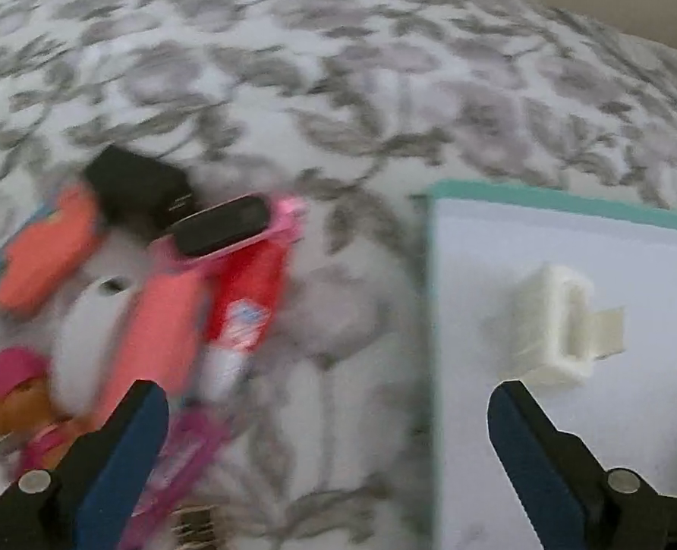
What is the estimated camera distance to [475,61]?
11.80 inches

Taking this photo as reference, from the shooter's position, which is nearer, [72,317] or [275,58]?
[72,317]

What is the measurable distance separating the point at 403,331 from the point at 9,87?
329mm

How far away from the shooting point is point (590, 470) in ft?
0.239

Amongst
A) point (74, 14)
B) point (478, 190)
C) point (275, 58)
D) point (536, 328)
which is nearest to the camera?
point (536, 328)

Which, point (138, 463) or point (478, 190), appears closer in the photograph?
point (138, 463)

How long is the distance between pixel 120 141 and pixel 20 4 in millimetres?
270

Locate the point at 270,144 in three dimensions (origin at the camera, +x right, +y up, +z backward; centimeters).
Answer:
(-3.8, 7.3, -25.2)

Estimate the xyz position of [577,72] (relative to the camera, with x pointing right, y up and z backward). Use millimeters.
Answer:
(191, 159, -310)

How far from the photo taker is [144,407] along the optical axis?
0.309 ft

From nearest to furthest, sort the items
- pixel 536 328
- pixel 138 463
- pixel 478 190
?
pixel 138 463 → pixel 536 328 → pixel 478 190

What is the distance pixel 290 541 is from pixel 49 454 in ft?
0.341

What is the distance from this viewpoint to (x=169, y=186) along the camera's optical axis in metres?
0.191

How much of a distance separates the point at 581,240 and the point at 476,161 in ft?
0.251

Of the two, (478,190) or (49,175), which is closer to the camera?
(478,190)

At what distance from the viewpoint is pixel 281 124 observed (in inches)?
10.15

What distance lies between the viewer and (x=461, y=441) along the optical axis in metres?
0.190

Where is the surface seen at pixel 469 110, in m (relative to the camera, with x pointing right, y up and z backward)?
(0.082, 0.102, -0.270)

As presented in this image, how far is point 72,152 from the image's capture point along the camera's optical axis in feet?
0.797

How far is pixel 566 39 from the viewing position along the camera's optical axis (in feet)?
1.082

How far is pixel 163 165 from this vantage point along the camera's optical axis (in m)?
0.197

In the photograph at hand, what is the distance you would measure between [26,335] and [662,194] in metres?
0.396

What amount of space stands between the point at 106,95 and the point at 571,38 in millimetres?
373
